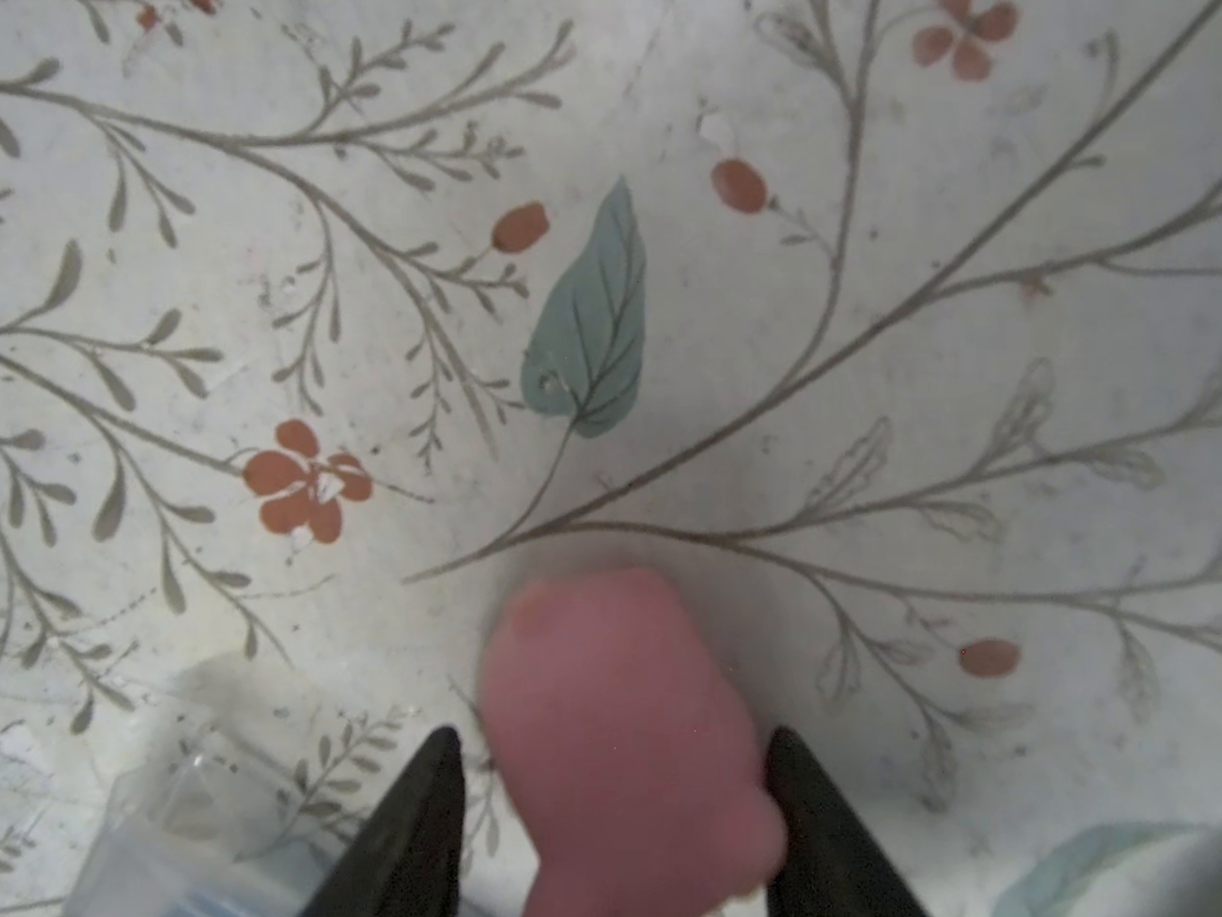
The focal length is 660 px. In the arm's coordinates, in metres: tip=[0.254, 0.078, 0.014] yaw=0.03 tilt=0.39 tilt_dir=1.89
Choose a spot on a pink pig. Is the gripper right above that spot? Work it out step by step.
Pink pig: pixel (619, 723)
Going straight down, the gripper lands at: (606, 763)
Offset right in the image ≈ 0.002 m
Offset up in the image ≈ 0.012 m
Image right, in the arm's axes = (cos(yaw), sin(yaw)) = (cos(0.03), sin(0.03)) = (1.000, 0.030)
Image up, in the arm's axes = (-sin(yaw), cos(yaw)) = (-0.030, 1.000)
Move = offset right × image right + offset up × image up = 0.002 × (1.000, 0.030) + 0.012 × (-0.030, 1.000) = (0.002, 0.012) m
New position = tip + move = (0.254, 0.078) + (0.002, 0.012) = (0.256, 0.090) m
Length of the move = √(0.002² + 0.012²) = 0.012 m
Lined up (within 0.02 m)? 0.012 < 0.02, so yes
